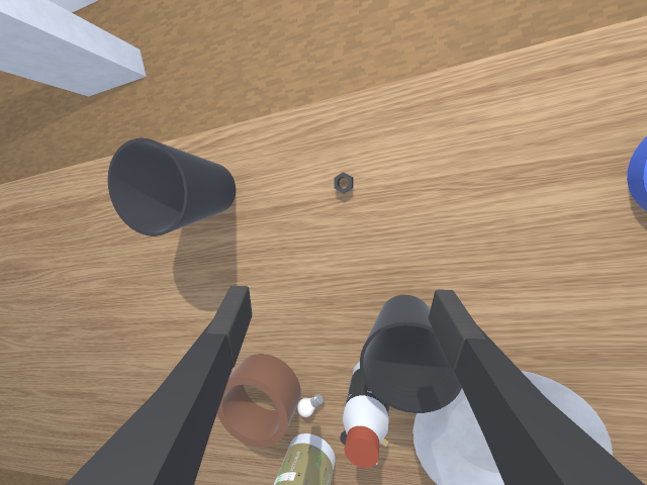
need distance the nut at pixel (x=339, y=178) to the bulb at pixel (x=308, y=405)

about 11.1 in

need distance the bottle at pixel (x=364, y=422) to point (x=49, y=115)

about 88.0 in

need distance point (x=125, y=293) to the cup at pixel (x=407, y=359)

about 15.9 in

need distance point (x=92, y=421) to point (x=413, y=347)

about 22.7 in

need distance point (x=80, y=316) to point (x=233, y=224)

about 12.9 in

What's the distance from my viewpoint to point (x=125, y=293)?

about 16.3 in

